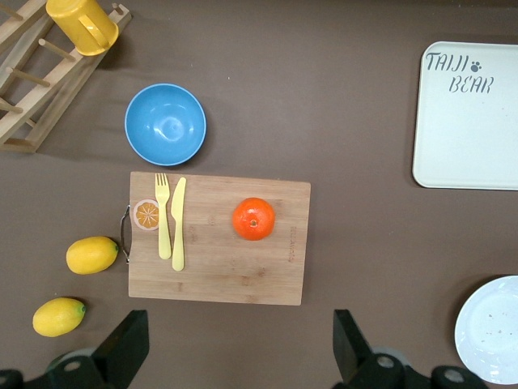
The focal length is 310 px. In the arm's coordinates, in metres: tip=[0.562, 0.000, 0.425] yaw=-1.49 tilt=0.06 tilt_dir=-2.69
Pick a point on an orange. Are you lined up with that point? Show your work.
Orange: at (254, 215)
Where the gripper would land: (251, 204)
Gap right in the picture: about 0.005 m
Gap up in the picture: about -0.017 m
Picture right, in the arm's axes = (cos(yaw), sin(yaw)) = (cos(-1.49), sin(-1.49)) = (0.081, -0.997)
Picture up, in the arm's axes = (-sin(yaw), cos(yaw)) = (0.997, 0.081)
Move = gap right * picture right + gap up * picture up = 0.005 * (0.081, -0.997) + (-0.017) * (0.997, 0.081) = (-0.017, -0.006) m
Target = tip + move = (0.562, 0.000) + (-0.017, -0.006) = (0.545, -0.006) m
Distance to move = sqrt((-0.017)^2 + (-0.006)^2) = 0.018 m
Lined up (within 0.02 m)? 0.018 < 0.02, so yes
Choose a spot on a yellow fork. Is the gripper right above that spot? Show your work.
Yellow fork: at (163, 194)
Where the gripper would land: (251, 204)
Gap right in the picture: about -0.160 m
Gap up in the picture: about 0.016 m
Picture right, in the arm's axes = (cos(yaw), sin(yaw)) = (cos(-1.49), sin(-1.49)) = (0.081, -0.997)
Picture up, in the arm's axes = (-sin(yaw), cos(yaw)) = (0.997, 0.081)
Move = gap right * picture right + gap up * picture up = -0.160 * (0.081, -0.997) + 0.016 * (0.997, 0.081) = (0.003, 0.161) m
Target = tip + move = (0.562, 0.000) + (0.003, 0.161) = (0.565, 0.161) m
Distance to move = sqrt(0.003^2 + 0.161^2) = 0.161 m
Lined up (within 0.02 m)? 0.161 >= 0.02, so no
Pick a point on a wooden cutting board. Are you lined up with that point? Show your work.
Wooden cutting board: at (229, 269)
Where the gripper would land: (251, 204)
Gap right in the picture: about -0.045 m
Gap up in the picture: about -0.131 m
Picture right, in the arm's axes = (cos(yaw), sin(yaw)) = (cos(-1.49), sin(-1.49)) = (0.081, -0.997)
Picture up, in the arm's axes = (-sin(yaw), cos(yaw)) = (0.997, 0.081)
Move = gap right * picture right + gap up * picture up = -0.045 * (0.081, -0.997) + (-0.131) * (0.997, 0.081) = (-0.134, 0.034) m
Target = tip + move = (0.562, 0.000) + (-0.134, 0.034) = (0.428, 0.034) m
Distance to move = sqrt((-0.134)^2 + 0.034^2) = 0.138 m
Lined up (within 0.02 m)? 0.138 >= 0.02, so no
